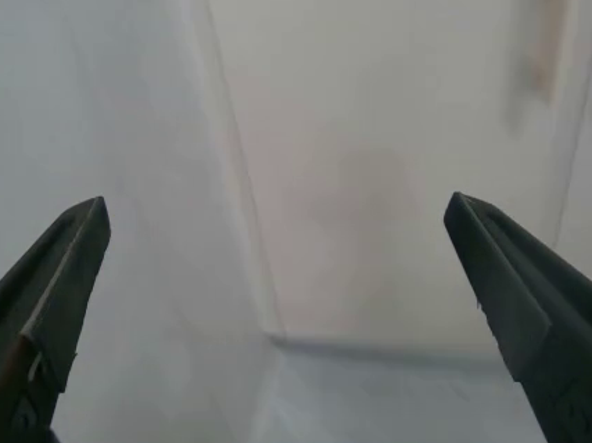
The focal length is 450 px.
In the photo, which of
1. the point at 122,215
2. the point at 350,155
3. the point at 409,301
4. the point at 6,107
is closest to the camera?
the point at 6,107

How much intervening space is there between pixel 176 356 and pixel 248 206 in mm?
260

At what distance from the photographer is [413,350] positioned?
0.834m

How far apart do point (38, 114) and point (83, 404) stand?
0.959 feet

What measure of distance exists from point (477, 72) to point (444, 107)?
50mm

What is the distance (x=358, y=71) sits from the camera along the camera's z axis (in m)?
0.539

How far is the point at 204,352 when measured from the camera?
66.3cm

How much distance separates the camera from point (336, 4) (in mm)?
502

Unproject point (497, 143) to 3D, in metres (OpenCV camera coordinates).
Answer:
(0.233, -0.091, 0.555)

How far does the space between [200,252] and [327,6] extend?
14.29 inches

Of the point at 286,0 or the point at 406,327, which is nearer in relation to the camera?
the point at 286,0

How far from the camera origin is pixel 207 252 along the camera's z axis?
2.180 ft

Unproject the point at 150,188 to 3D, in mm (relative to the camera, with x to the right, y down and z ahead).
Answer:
(-177, -39, 530)

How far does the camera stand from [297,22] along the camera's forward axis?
1.713 feet

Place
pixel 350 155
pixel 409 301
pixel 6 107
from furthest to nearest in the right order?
pixel 409 301, pixel 350 155, pixel 6 107

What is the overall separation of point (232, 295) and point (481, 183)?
41.0cm

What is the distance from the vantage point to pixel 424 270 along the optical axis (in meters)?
0.715

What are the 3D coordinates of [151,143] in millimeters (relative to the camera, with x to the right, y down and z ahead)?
(-174, -94, 528)

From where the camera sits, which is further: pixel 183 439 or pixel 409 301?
pixel 409 301

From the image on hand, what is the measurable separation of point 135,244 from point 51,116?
174mm

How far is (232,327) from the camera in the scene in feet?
2.461

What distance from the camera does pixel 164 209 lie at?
0.563 meters

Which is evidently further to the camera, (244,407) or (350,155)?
(244,407)
